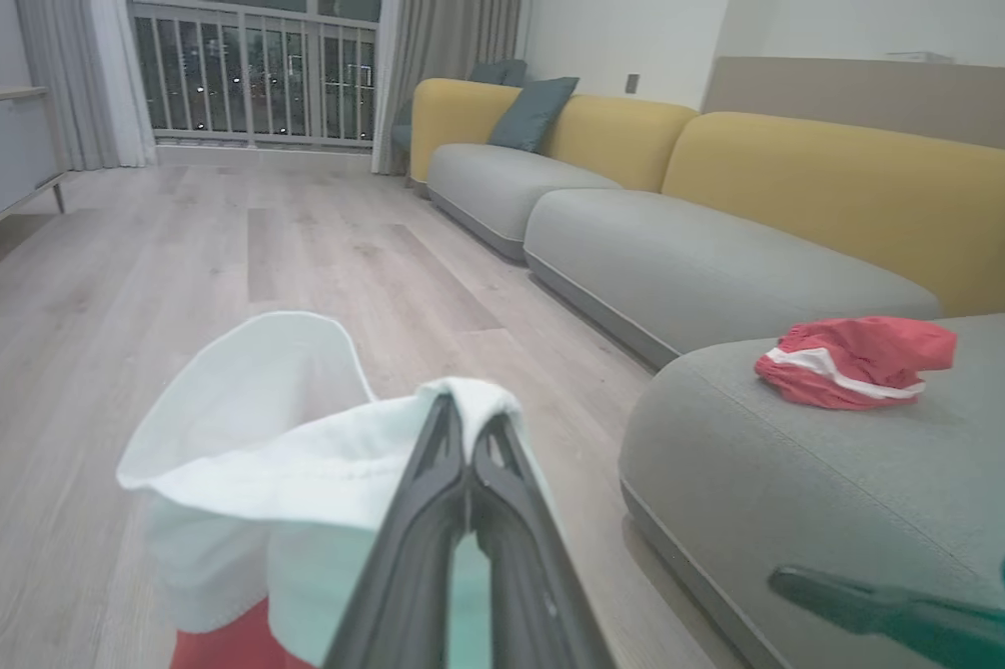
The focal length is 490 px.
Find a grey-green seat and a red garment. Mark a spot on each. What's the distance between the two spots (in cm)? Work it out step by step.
Grey-green seat: at (892, 496), depth ≈ 46.0 cm
Red garment: at (843, 363), depth ≈ 57.7 cm
Offset across the image ≈ 13.1 cm
Depth offset = 57.7 - 46.0 = 11.7 cm
Total distance = √(offset across the image² + depth offset²) = √(13.1² + 11.7²) = 17.6 cm
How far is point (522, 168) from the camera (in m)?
2.173
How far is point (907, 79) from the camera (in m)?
1.545
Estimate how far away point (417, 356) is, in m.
1.331
